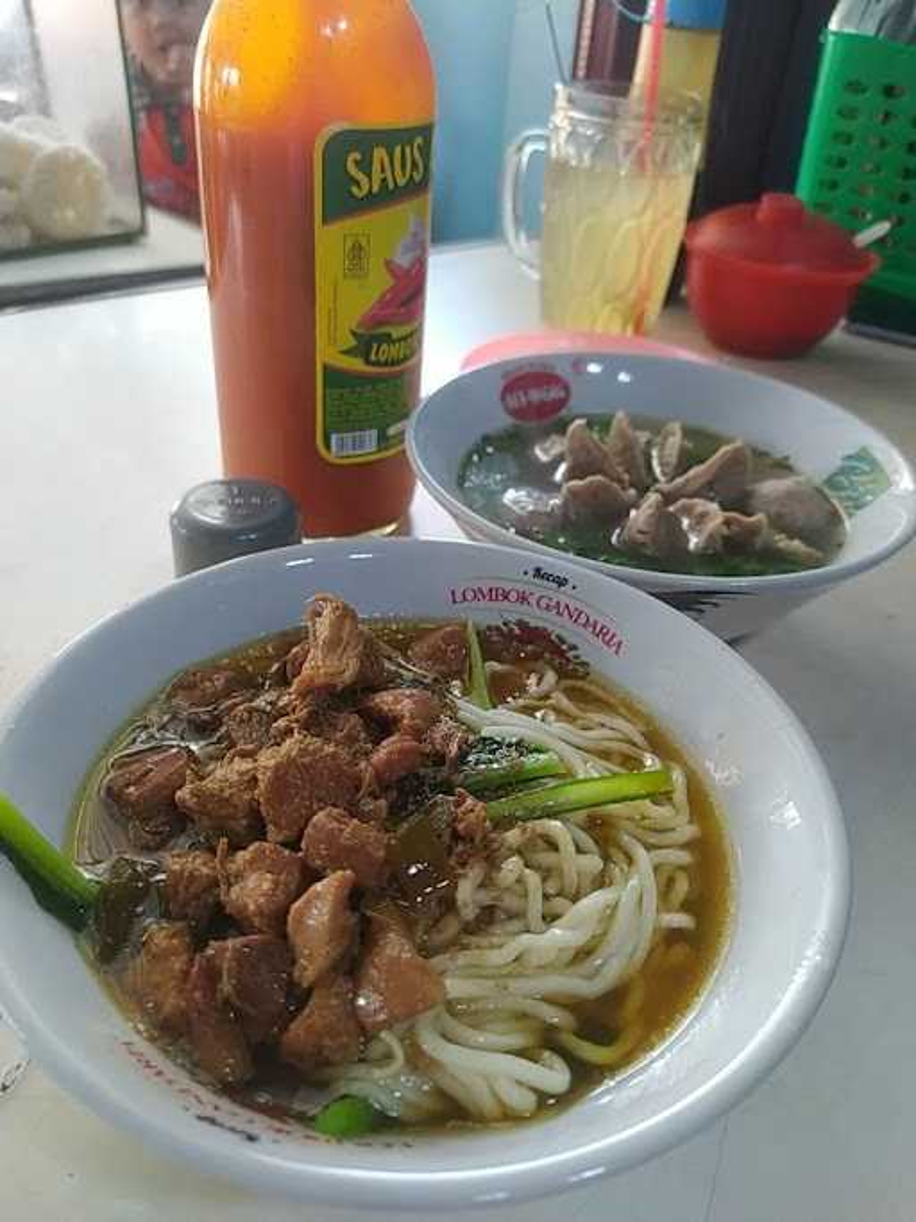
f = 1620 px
<question>The pink object on table @ (569, 346) to the glass mug @ (605, 204), how far?</question>
<answer>~91 millimeters</answer>
<question>The black jar lid @ (231, 523) to the red plastic container @ (771, 276), how far?</question>
<answer>~353 millimeters</answer>
<question>The red container lid @ (780, 240) to the surface at (312, 111), how far?</question>
<answer>~314 millimeters</answer>
<question>The surface at (532, 902) to the surface at (895, 52), how far?</question>
<answer>~521 millimeters</answer>
<question>Find the distance between the red container lid @ (780, 240) and the camera.</question>
<answer>~808 millimeters</answer>
